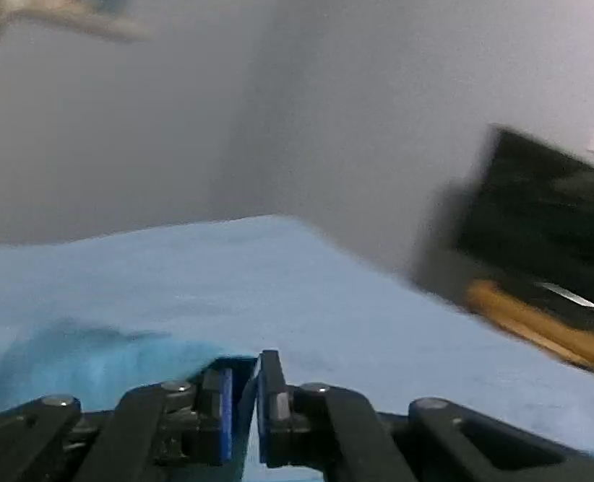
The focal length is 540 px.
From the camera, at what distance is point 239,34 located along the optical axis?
2.268m

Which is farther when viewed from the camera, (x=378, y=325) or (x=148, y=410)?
(x=378, y=325)

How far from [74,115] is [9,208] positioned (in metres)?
0.401

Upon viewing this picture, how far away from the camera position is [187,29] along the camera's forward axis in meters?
2.017

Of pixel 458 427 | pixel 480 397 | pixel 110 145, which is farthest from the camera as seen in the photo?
pixel 110 145

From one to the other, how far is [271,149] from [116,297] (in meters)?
1.884

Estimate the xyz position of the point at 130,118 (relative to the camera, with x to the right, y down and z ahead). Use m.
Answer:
(-0.637, -0.474, 1.968)

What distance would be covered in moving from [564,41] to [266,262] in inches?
65.08

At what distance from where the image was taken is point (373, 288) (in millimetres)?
1032

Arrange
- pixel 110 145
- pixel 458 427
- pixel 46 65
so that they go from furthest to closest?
pixel 110 145 → pixel 46 65 → pixel 458 427

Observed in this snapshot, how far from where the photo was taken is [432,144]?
82.95 inches

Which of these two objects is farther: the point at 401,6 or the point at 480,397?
the point at 401,6

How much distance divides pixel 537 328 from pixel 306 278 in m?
1.106

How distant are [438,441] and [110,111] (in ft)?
6.529

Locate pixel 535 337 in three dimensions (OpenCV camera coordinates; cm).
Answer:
(80.7, 32.2, 166.9)

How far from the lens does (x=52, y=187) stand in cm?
177.7

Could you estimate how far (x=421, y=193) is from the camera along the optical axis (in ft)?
6.996

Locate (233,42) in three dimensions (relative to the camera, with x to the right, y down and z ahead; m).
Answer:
(-0.267, -0.877, 2.256)

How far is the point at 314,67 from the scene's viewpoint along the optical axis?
7.666ft

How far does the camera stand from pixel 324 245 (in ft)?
3.882

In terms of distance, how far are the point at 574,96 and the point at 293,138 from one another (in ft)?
4.055

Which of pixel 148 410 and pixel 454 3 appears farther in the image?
pixel 454 3

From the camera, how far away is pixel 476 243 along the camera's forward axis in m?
1.903
